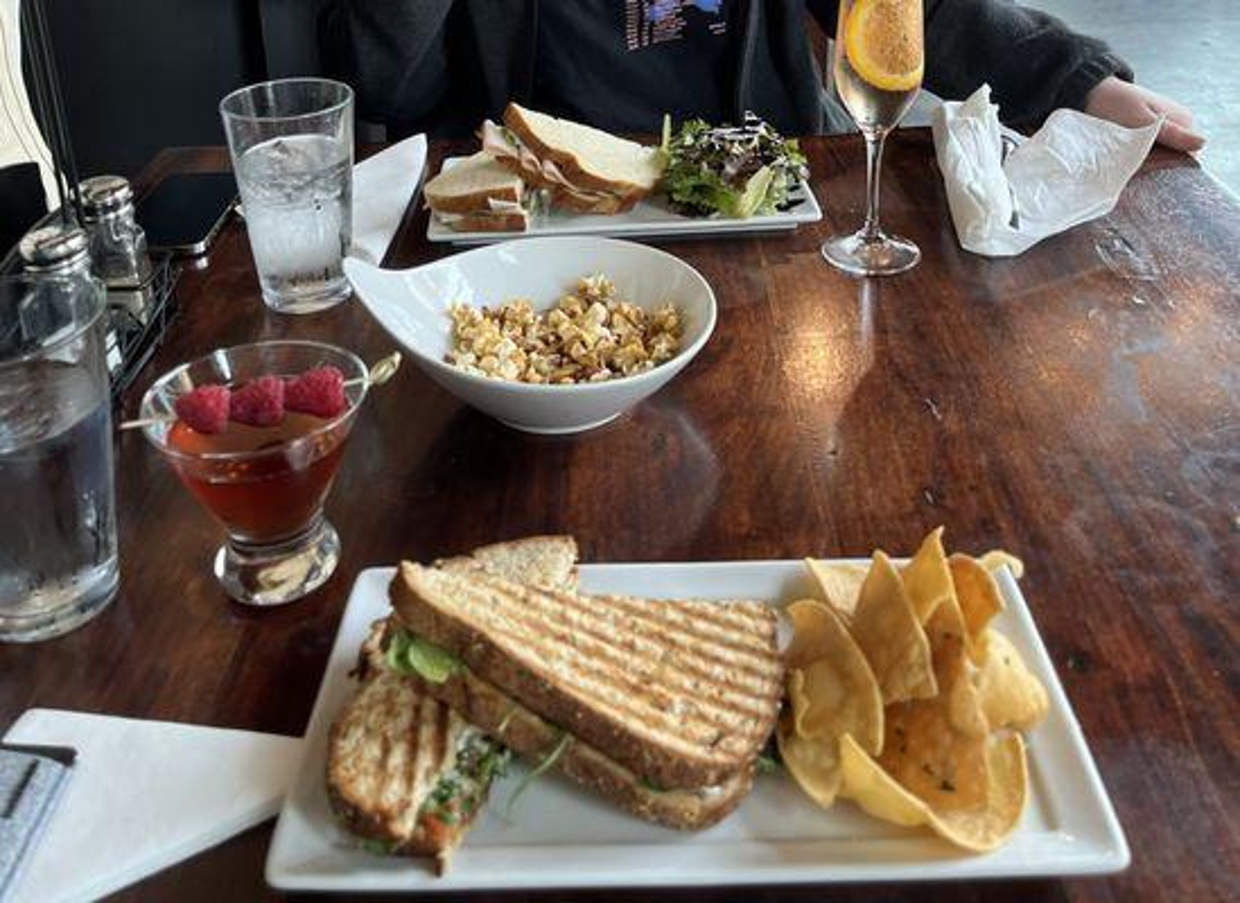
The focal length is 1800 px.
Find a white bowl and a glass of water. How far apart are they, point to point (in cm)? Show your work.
White bowl: pixel (543, 287), depth ≈ 101.3 cm
Glass of water: pixel (294, 186), depth ≈ 103.4 cm
Offset across the image ≈ 15.6 cm
Depth offset = 103.4 - 101.3 = 2.1 cm
Distance = √(offset across the image² + depth offset²) = √(15.6² + 2.1²) = 15.7 cm
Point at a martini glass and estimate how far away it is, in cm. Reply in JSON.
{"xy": [260, 468], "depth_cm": 75.9}
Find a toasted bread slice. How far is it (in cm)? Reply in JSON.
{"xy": [613, 667], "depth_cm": 69.6}
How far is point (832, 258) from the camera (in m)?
1.10
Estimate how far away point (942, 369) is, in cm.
96.0
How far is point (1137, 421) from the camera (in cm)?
90.2
